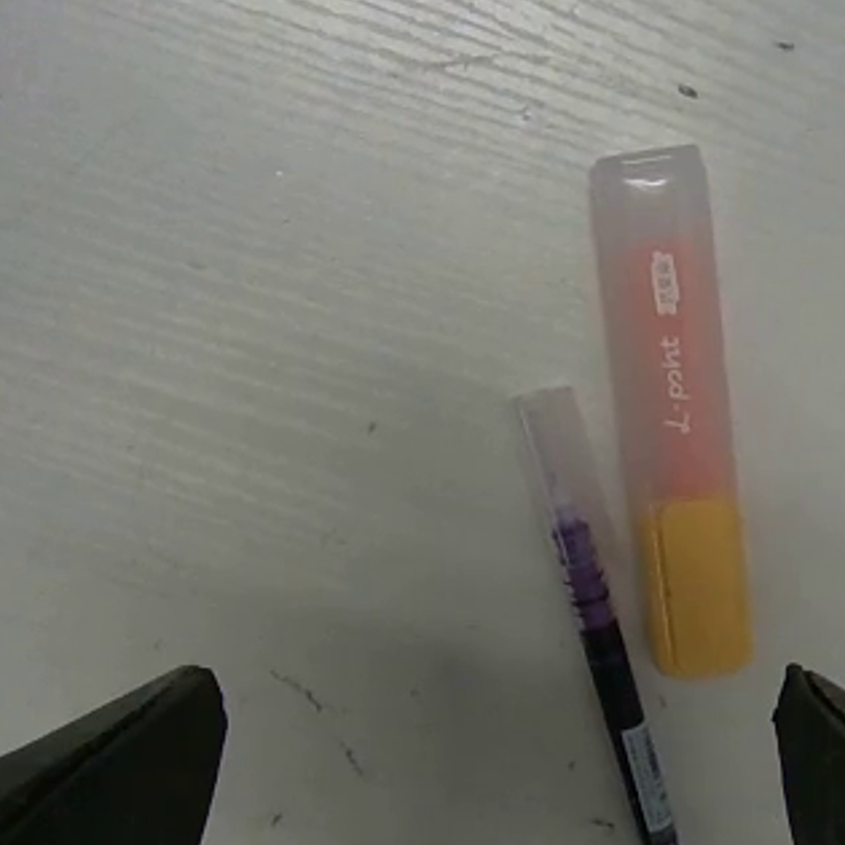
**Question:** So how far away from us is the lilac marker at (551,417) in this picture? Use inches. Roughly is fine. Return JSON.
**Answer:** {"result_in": 9}

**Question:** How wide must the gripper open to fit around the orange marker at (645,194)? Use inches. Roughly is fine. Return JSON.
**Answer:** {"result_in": 1}

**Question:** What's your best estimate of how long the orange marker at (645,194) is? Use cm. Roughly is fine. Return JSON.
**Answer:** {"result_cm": 12}

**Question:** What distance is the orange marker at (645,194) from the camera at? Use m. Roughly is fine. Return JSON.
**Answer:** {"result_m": 0.22}

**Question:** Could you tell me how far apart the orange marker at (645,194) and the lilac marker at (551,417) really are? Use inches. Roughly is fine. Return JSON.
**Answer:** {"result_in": 2}

